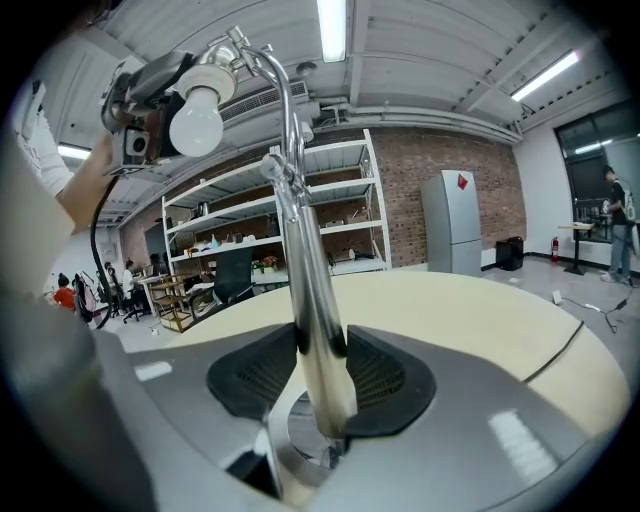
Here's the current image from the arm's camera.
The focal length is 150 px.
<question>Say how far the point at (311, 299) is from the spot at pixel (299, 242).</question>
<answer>I get 35 mm.</answer>
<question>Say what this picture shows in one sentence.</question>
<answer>A wide-angle view from a gripper holding a metal lamp arm with a light bulb over a round table in a workshop-like room.</answer>
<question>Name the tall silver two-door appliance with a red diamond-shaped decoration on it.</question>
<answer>A refrigerator</answer>
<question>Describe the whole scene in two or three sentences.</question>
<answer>A gripper holds a shiny metal lamp arm with a white bulb at its top, above a pale round table. Behind it is a large room with white metal shelves against a brick wall, a silver refrigerator, and long ceiling lights. A few people are visible, some around the desks on the left and one standing on the right.</answer>
